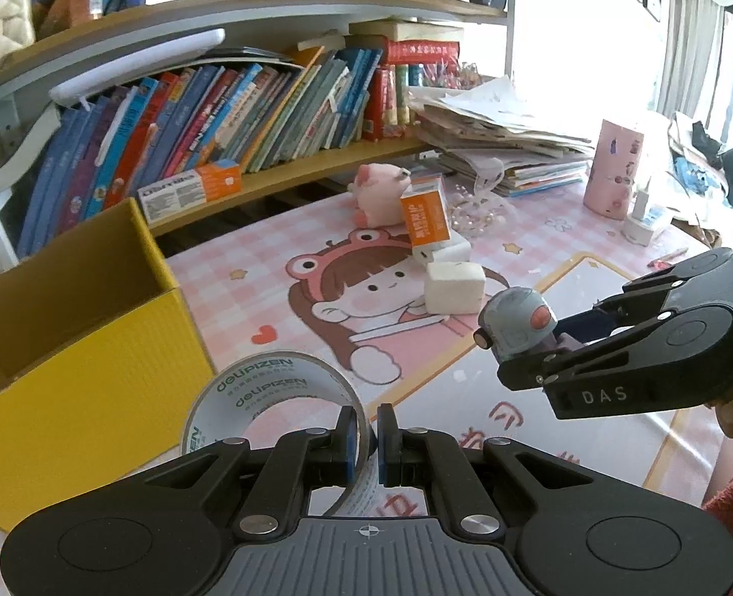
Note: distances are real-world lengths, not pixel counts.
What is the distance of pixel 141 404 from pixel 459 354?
9.84 inches

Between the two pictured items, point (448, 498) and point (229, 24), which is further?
point (229, 24)

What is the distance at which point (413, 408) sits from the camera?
0.27m

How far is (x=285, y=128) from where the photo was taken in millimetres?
558

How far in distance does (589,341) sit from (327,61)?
57.3 centimetres

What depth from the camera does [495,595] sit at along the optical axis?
39 mm

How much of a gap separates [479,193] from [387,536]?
0.49 meters

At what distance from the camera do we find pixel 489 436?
0.819 feet

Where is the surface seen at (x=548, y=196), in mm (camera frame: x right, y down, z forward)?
(317, -182, 589)

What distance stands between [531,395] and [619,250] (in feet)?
1.09

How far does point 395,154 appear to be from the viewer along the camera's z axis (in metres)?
0.64

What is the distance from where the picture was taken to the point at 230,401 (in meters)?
0.16

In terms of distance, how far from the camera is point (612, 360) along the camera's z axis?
0.13 m

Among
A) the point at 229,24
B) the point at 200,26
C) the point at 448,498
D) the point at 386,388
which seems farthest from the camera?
the point at 229,24

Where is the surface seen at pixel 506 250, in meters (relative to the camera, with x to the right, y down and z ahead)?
(0.173, -0.060, 0.445)

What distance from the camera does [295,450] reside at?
88mm

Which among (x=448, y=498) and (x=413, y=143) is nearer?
(x=448, y=498)
